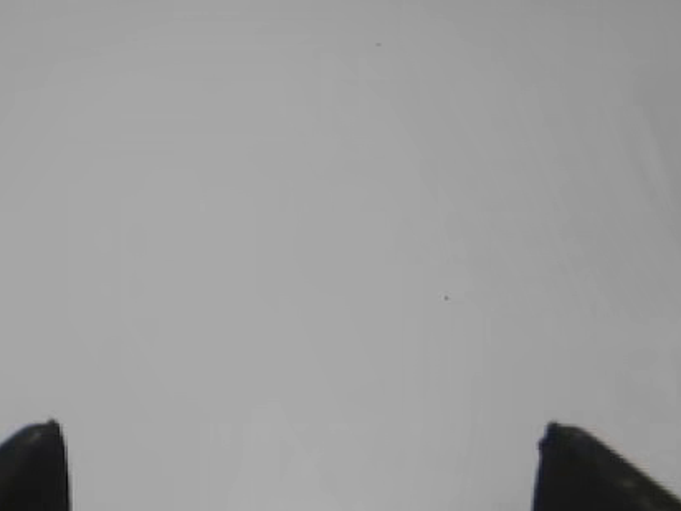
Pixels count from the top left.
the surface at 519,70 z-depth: 51.1 centimetres
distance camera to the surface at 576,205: 43.8 centimetres
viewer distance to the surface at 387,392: 37.1 centimetres
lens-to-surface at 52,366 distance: 38.6 centimetres
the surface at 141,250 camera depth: 43.1 centimetres
